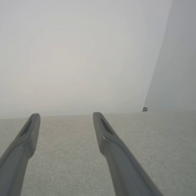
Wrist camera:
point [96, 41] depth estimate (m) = 0.60
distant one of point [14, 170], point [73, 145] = point [73, 145]
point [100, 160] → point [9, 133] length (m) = 0.25
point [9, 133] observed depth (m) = 0.33
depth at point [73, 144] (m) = 0.32
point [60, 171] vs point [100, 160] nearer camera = point [60, 171]
